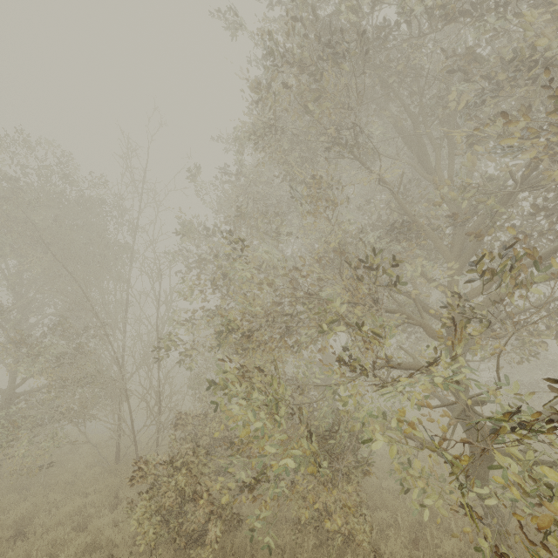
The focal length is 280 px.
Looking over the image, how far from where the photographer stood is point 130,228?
13.3 meters

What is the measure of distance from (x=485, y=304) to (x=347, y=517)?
18.3 ft

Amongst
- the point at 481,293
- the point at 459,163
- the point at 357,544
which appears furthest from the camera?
the point at 459,163

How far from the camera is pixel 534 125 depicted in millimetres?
5164

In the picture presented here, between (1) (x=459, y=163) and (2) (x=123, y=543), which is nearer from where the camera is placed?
(2) (x=123, y=543)

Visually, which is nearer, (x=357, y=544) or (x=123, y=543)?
(x=357, y=544)

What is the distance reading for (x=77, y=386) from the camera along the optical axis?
32.3 feet

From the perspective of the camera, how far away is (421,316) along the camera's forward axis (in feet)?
20.9

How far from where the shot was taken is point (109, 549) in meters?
6.60

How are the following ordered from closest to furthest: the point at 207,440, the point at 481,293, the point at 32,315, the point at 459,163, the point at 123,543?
the point at 481,293 < the point at 123,543 < the point at 207,440 < the point at 459,163 < the point at 32,315

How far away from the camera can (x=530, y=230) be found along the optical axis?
6219mm

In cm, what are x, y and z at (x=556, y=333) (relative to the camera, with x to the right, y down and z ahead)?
(701, 138, 705)

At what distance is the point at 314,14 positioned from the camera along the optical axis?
4.96 m

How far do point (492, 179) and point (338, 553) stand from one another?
29.7 feet

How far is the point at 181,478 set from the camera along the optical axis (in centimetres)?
596

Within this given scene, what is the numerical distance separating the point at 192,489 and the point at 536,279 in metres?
7.48

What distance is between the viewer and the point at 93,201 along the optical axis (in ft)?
38.2

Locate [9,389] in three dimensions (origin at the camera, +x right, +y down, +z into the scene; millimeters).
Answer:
(-10647, 4352, 11008)

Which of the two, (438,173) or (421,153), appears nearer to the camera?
(438,173)

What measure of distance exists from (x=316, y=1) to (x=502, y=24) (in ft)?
11.9

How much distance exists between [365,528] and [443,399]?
3362 millimetres

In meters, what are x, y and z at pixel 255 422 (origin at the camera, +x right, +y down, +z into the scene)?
(-0.32, 2.01, 3.91)

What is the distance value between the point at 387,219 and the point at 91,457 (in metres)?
14.1
